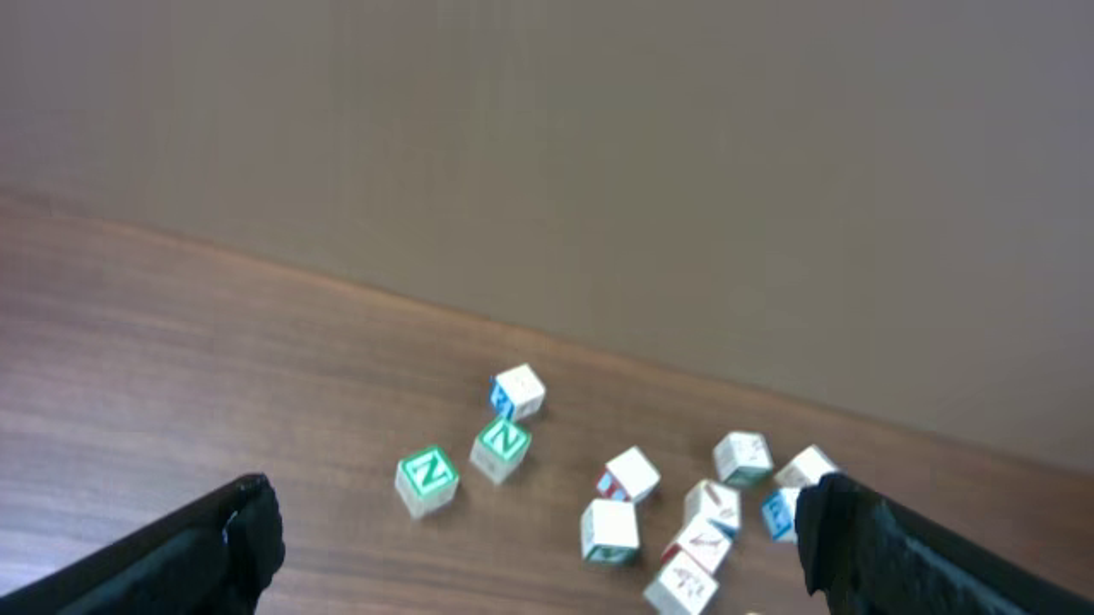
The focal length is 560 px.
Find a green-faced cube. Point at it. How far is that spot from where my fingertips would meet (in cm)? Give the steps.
Where the fingertips would meet: pixel (541, 504), depth ≈ 9.5 cm
Green-faced cube: pixel (428, 477), depth ≈ 35.1 cm
Ahead = object depth − fingertip depth = 35.1 − 9.5 = 25.6 cm
Right of the fingertips ≈ -7.5 cm
Down from the fingertips ≈ 7.3 cm
Distance = √(ahead² + right² + down²) = √(25.6² + (-7.5)² + 7.3²) = 27.7 cm
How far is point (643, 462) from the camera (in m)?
0.402
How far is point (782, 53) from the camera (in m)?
0.330
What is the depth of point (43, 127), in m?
0.422
